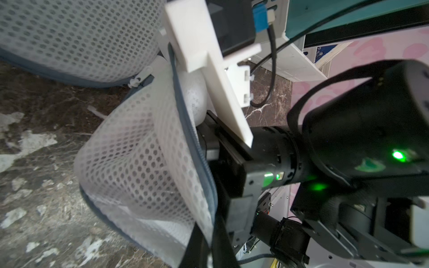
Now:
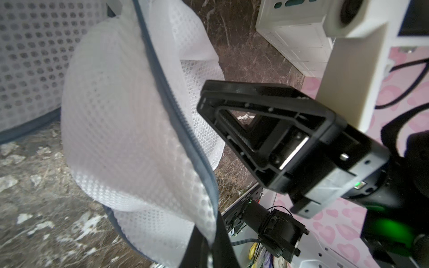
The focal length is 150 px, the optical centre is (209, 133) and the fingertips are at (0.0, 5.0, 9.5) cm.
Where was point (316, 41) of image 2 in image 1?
[286, 52]
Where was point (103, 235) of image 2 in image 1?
[106, 259]
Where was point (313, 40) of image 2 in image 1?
[282, 51]
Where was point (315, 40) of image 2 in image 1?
[284, 51]
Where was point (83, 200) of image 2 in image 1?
[85, 225]
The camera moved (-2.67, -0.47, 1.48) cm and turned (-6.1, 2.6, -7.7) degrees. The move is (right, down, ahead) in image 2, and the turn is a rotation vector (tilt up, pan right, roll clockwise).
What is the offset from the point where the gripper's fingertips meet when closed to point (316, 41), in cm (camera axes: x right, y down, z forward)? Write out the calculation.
Match in image 1: (286, 52)
Lens distortion: small, but non-square pixels can throw off triangulation
Depth by eye ~ 22.0 cm
Right of the camera ~ 15.8 cm
Down from the camera ~ -12.7 cm
Offset = (right, down, depth) - fingertips = (15.8, -12.7, 22.0) - (0.0, 5.0, 9.5) = (15.8, -17.7, 12.5) cm
If I closed now, would that point be between the fingertips? no
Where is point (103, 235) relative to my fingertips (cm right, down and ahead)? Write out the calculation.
Match in image 1: (106, 259)
Lens distortion: small
Corrected for the turn = (106, 259) rotated by (6.1, -2.6, 7.7) degrees = (89, 223)
Parallax in x = 89 - 103 = -14 px
Pixels from centre = 89 - 209 = -120 px
Depth = (focal length * move right - pixels from centre * move ahead) / parallax = (150 * (-2.67) - (-120) * 1.48) / (-14) = (-400.5 - (-177.6)) / (-14) = -222.9 / (-14) = 15.9 cm
Right of the camera ~ -11.2 cm
Down from the camera ~ 10.1 cm
Offset = (right, down, depth) - fingertips = (-11.2, 10.1, 15.9) - (0.0, 5.0, 9.5) = (-11.2, 5.1, 6.4) cm
If I closed now, would that point be between the fingertips? no
